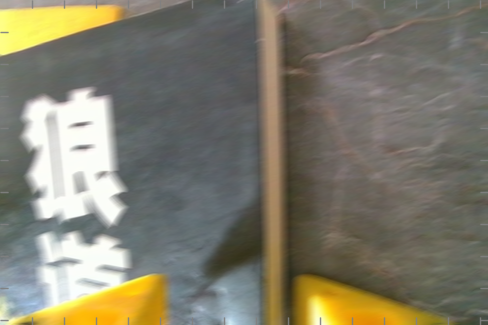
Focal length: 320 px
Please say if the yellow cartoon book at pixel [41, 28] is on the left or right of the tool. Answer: left
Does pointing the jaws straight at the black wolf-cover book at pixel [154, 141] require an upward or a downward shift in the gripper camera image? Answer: up
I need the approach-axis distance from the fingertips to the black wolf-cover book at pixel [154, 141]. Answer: 2 cm
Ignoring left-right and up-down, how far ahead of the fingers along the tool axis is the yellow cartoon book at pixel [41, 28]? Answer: 9 cm
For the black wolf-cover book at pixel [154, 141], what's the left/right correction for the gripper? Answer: left by 2 cm
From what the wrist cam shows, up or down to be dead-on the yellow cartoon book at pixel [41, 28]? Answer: up
